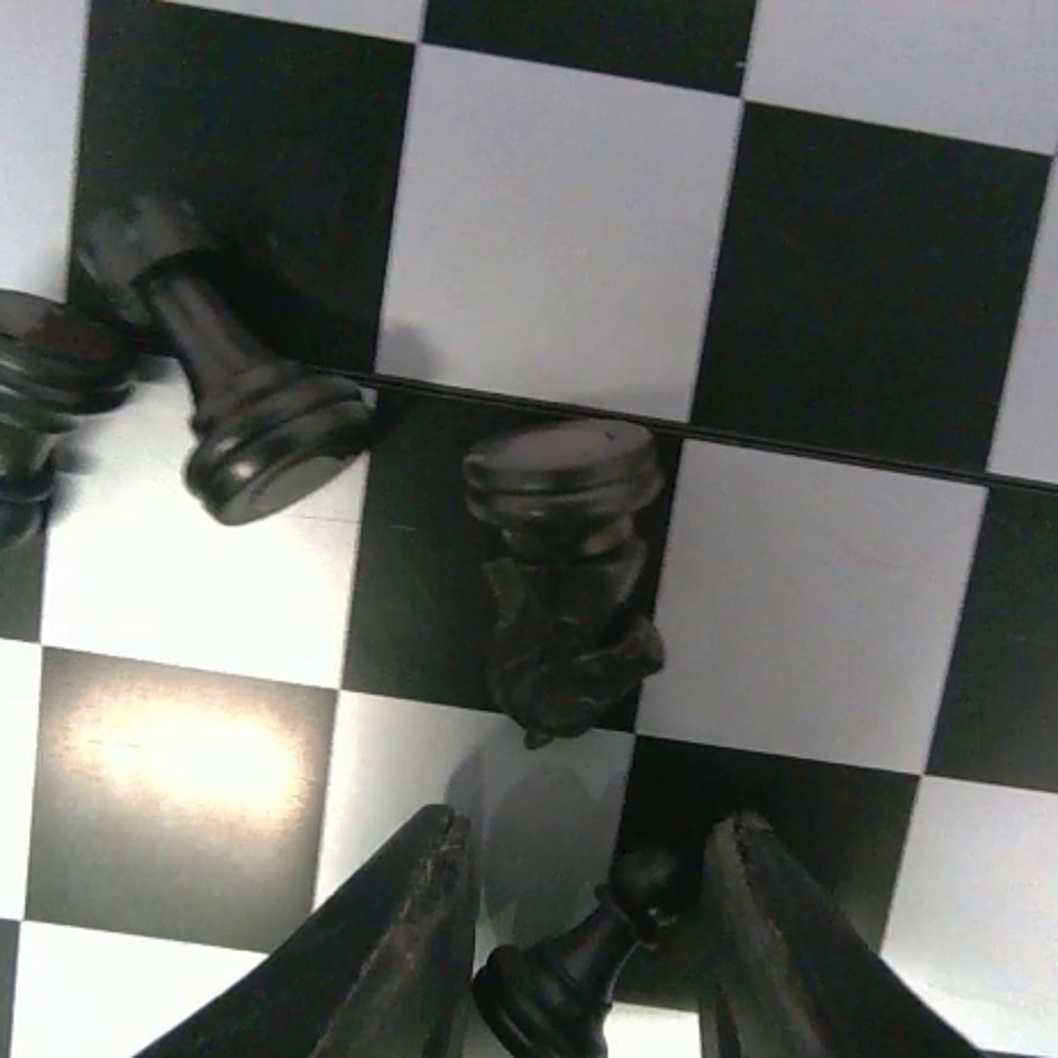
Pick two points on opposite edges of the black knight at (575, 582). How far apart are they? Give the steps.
True span ~ 3.0 cm
Edges: (556, 424), (594, 726)
Span in the image = sqrt((594 - 556)**2 + (726 - 424)**2) = 304 px
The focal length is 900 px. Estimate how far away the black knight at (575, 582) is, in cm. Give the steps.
Depth = focal length * true span / span in the image = 900 * 3.0 / 304 = 8.9 cm
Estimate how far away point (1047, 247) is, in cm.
8.9
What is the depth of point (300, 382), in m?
0.076
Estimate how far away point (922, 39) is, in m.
0.086
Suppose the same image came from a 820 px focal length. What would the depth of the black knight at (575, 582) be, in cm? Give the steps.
Depth = focal length * true span / span in the image = 820 * 3.0 / 304 = 8.1 cm
